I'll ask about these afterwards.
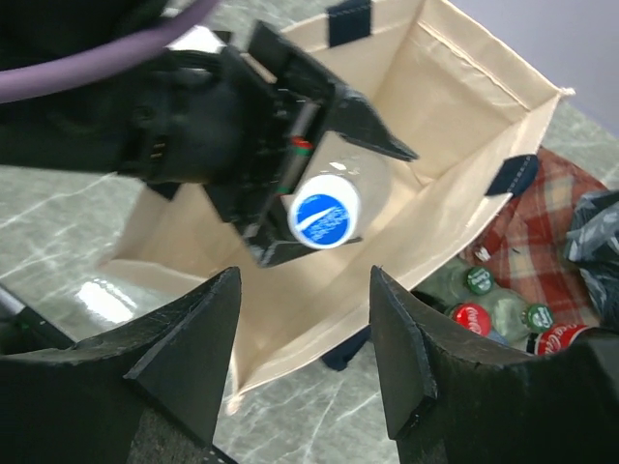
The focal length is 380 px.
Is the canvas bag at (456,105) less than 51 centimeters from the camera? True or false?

True.

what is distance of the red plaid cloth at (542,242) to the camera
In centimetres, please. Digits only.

52.1

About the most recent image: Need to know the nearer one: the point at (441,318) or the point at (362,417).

point at (441,318)

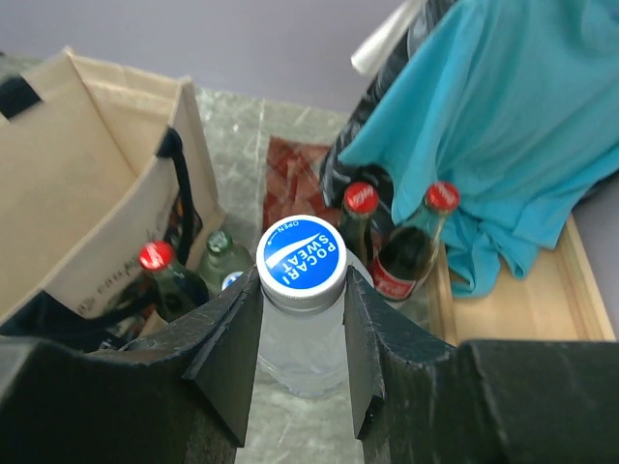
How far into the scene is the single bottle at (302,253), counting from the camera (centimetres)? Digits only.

13.0

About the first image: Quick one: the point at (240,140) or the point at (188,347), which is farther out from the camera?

point at (240,140)

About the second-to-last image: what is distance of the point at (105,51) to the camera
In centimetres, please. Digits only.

10.7

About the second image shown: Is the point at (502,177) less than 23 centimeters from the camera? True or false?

False.

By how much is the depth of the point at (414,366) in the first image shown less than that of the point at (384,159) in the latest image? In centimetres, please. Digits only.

34.5

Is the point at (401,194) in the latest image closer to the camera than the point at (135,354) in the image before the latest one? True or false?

False.

